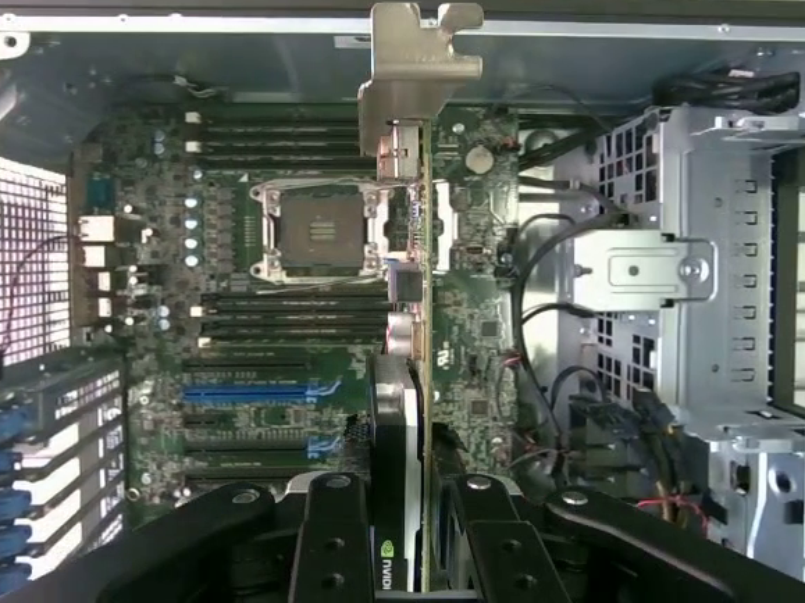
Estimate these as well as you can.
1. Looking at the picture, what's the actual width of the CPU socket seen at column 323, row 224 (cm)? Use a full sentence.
The width of the CPU socket seen at column 323, row 224 is 8.5 centimetres.
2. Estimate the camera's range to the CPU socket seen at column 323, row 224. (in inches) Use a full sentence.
From the viewpoint of this photo, the CPU socket seen at column 323, row 224 is 15.5 inches away.
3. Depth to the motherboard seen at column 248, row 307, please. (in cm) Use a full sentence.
The depth of the motherboard seen at column 248, row 307 is 39.3 centimetres.
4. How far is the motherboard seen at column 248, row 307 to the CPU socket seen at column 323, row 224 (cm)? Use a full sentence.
The actual distance between the motherboard seen at column 248, row 307 and the CPU socket seen at column 323, row 224 is close to 8.0 centimetres.
